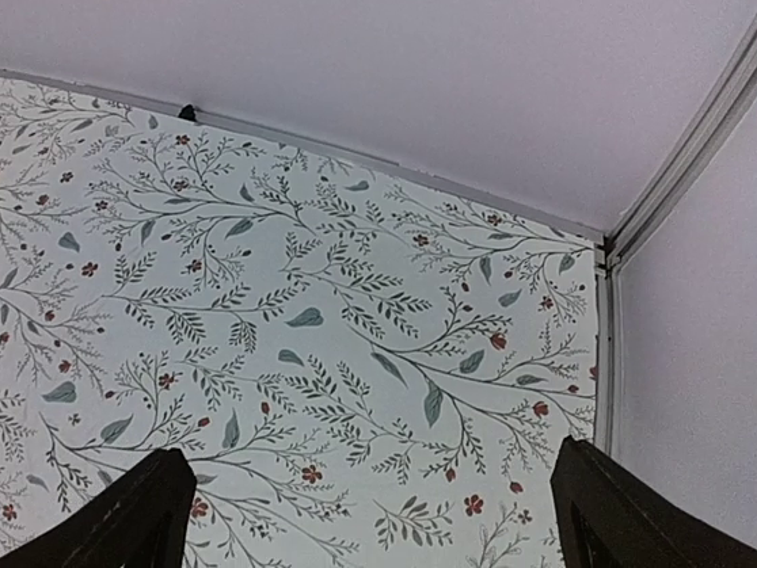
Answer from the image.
depth at the matte printed cloth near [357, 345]: 38 cm.
